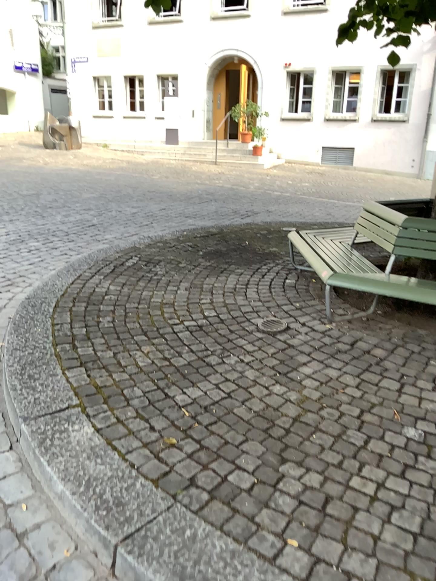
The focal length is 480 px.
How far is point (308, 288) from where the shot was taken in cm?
407

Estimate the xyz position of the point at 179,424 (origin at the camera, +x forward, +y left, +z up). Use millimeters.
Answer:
(2205, 181, -622)

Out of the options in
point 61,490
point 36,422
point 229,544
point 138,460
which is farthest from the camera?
point 36,422

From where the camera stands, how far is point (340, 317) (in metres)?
3.46

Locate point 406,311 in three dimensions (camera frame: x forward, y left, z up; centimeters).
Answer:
(370, -144, -17)

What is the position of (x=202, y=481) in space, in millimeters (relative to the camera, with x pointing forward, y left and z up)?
(1849, 65, -740)

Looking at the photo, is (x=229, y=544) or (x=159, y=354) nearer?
(x=229, y=544)

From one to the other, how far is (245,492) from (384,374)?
1244mm

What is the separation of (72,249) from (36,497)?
11.0 feet

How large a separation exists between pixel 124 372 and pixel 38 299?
1.30 meters

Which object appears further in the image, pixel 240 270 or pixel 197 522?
pixel 240 270

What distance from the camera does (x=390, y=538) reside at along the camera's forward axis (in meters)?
1.64

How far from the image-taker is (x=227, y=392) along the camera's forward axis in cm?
250

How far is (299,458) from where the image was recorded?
2.02 metres

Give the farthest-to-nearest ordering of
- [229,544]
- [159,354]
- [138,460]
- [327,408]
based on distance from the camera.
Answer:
[159,354] → [327,408] → [138,460] → [229,544]

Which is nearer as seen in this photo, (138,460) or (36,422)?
(138,460)

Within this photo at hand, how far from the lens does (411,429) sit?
7.38 feet

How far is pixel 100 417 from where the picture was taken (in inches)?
86.7

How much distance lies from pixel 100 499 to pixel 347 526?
0.88 m

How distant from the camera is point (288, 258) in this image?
4961 mm

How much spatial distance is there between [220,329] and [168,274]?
49.0 inches

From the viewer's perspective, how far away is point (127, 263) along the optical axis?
15.0 ft

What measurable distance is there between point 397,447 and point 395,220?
1.86 meters
